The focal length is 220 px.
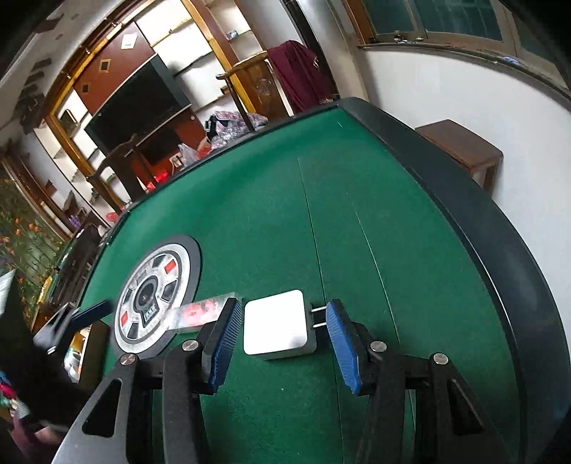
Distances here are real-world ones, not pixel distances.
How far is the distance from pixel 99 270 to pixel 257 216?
0.577 meters

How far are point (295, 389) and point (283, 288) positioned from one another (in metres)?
0.098

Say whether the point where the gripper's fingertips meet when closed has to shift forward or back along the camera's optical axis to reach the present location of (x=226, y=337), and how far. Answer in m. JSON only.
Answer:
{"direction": "back", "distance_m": 0.041}

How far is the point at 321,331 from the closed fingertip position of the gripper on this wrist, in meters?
0.061

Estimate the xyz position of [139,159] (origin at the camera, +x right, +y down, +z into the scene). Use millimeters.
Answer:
(-903, -551, 1101)

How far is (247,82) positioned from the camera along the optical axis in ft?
3.026

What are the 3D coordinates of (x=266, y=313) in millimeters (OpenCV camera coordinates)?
(-12, 51, 163)

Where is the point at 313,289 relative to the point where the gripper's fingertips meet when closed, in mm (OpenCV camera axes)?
(28, 3, 69)

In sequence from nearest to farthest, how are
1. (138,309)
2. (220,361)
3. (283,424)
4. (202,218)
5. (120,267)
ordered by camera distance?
(220,361) → (283,424) → (138,309) → (202,218) → (120,267)

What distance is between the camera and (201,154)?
1796 mm

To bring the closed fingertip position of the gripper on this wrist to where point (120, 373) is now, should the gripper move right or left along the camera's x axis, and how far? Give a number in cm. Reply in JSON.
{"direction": "left", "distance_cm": 5.8}

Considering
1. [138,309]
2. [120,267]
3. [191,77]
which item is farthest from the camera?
[191,77]

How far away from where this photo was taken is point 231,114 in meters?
1.545

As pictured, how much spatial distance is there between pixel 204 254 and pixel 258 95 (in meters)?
1.057

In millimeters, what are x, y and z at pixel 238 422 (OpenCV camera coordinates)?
(-37, 151, 141)

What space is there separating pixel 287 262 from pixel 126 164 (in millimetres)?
1227

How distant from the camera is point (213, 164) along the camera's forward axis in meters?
0.532

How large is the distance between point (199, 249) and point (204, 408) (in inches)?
8.77

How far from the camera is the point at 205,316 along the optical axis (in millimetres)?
223

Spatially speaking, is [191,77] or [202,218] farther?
[191,77]

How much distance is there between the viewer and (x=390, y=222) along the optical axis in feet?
0.674

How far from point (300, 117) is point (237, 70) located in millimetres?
761

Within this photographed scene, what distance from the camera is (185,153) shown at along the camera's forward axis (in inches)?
67.43

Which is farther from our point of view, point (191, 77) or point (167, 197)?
point (191, 77)

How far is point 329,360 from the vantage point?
152 mm

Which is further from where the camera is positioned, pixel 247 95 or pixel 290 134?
pixel 247 95

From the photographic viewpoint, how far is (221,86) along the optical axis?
1.623 m
